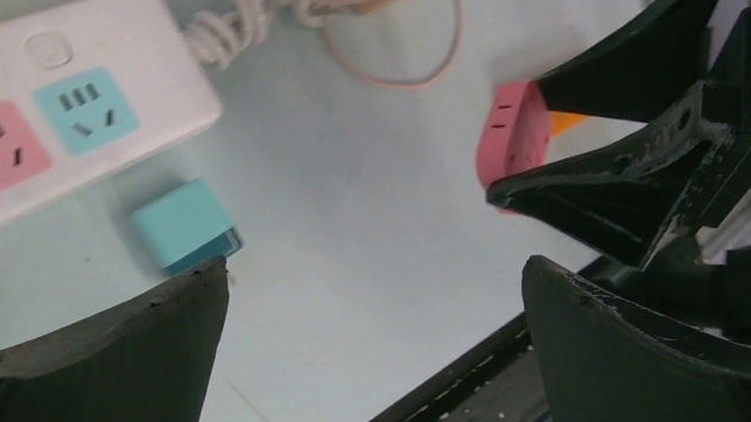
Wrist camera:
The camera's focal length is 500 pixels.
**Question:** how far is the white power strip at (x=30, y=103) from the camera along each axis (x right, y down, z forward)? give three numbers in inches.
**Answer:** (-6.1, -1.8, 8.7)

